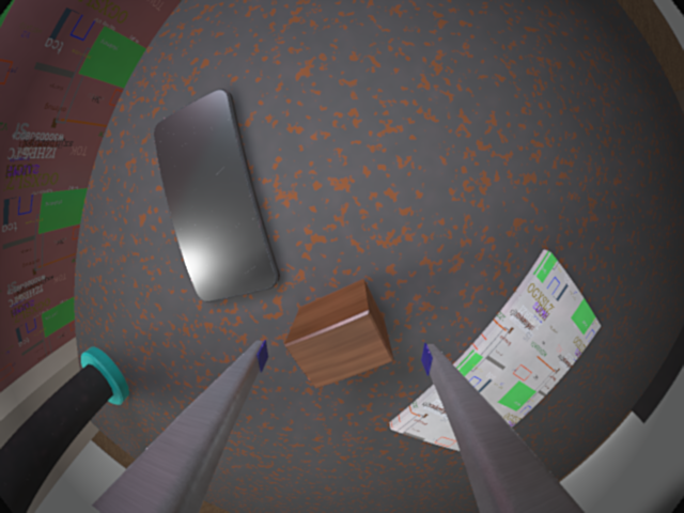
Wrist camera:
Question: How far off is the phone at (214, 200) from the fingertips in each gripper direction in metres?
Answer: left 0.09m, up 0.08m, forward 0.05m

Question: How far off is the block at (339, 336) from the fingertips in each gripper direction in metres?
Answer: left 0.00m, up 0.01m, forward 0.00m

Question: How far off is the point at (154, 48) from the fingertips in each gripper direction in metres?
Answer: left 0.18m, up 0.24m, forward 0.06m

Question: How far off is the book at (514, 353) from the fingertips in each gripper direction in metres?
Answer: right 0.16m, down 0.05m, forward 0.04m

Question: How far off is the point at (433, 418) from the fingertips in each gripper direction in metres?
Answer: right 0.09m, down 0.12m, forward 0.04m

Question: How far off is the point at (265, 139) from the fingertips in each gripper direction in metres?
Answer: left 0.06m, up 0.13m, forward 0.06m

